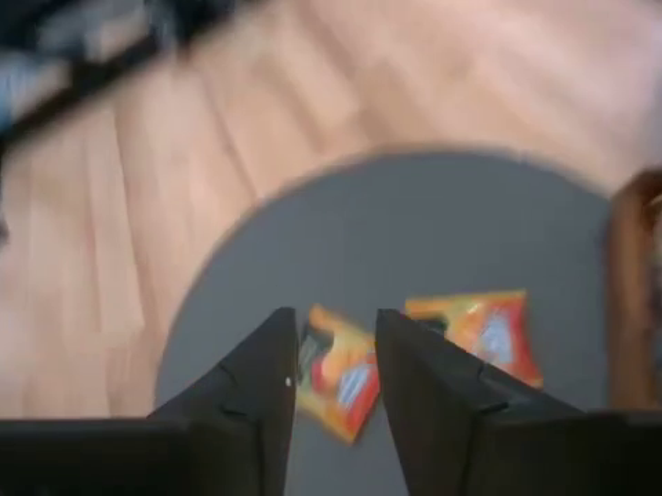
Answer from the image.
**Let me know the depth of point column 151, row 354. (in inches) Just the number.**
14.5

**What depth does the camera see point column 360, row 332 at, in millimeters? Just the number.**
319

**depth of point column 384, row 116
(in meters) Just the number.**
0.427

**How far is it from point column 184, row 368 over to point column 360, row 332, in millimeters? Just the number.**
148

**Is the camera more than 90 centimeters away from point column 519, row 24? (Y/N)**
N

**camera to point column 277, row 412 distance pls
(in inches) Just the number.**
2.7

